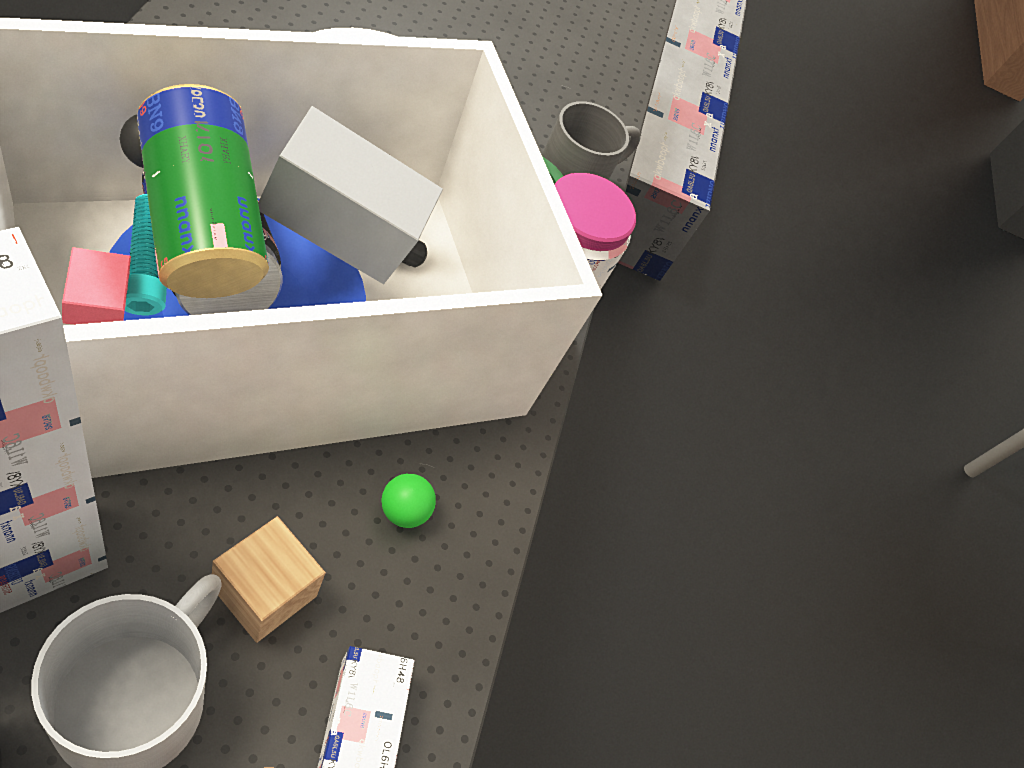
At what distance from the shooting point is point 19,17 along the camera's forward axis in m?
1.645

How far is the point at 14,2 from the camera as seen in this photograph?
166.0cm

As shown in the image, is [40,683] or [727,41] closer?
[40,683]

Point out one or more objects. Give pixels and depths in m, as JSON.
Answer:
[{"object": "cube", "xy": [267, 578], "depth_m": 0.565}, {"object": "can", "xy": [201, 192], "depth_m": 0.535}]

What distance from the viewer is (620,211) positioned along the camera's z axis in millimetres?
694

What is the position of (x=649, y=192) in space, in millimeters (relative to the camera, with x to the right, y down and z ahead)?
(251, -350, 1620)

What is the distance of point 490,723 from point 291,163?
2.935 feet

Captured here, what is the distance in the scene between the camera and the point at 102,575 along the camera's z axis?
1.915 ft

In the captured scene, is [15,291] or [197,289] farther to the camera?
[197,289]

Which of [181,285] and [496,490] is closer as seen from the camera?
[181,285]

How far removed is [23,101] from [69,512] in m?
0.321

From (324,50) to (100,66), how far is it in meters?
0.158

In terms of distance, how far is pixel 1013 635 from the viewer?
1590 mm

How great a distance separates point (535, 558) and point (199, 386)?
2.951 ft

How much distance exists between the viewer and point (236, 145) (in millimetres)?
563

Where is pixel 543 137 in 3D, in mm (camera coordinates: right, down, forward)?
(34, -264, 949)

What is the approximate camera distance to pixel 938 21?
278.2 centimetres

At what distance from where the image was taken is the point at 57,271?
2.254 ft
